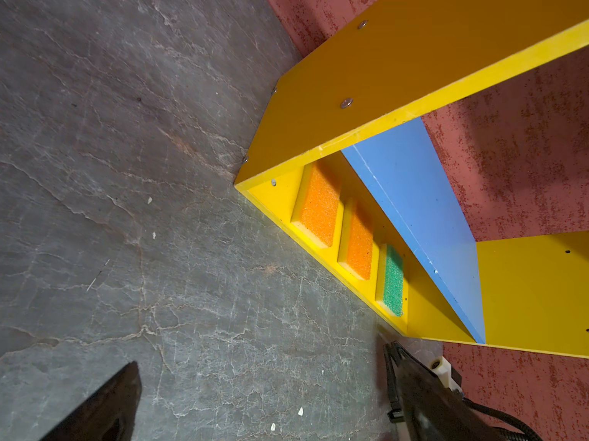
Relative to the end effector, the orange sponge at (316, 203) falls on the right.
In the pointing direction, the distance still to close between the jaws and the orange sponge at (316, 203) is twenty-seven centimetres.
